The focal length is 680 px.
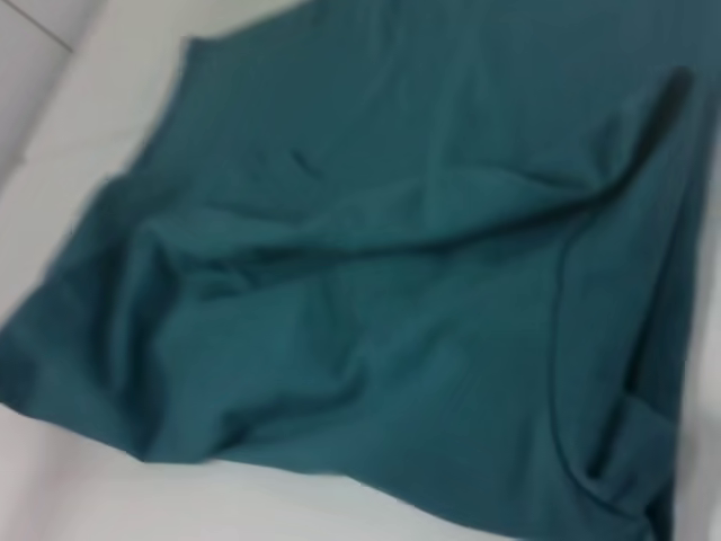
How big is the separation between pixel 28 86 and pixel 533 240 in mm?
867

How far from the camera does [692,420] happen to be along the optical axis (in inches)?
10.30

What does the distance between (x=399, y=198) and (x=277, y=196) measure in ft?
0.415

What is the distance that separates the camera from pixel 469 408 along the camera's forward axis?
12.31 inches

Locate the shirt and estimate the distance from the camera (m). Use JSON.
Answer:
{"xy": [395, 282], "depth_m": 0.376}

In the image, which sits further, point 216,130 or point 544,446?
point 216,130

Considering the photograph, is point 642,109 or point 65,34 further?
point 65,34

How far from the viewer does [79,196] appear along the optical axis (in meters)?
0.730

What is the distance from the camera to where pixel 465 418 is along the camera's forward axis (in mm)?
311

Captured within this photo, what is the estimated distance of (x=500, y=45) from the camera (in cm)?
42.5

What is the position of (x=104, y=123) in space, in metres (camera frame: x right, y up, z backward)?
(-0.300, 0.172, -0.785)

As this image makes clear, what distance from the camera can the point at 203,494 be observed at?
393 millimetres

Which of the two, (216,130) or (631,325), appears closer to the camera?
(631,325)

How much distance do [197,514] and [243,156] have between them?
0.279 m

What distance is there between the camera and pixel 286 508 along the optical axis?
35.2 centimetres

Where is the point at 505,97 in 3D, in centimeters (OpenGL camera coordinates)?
(8.0, 10.3, -40.1)

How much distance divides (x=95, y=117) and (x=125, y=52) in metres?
0.102

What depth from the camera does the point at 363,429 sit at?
0.339 meters
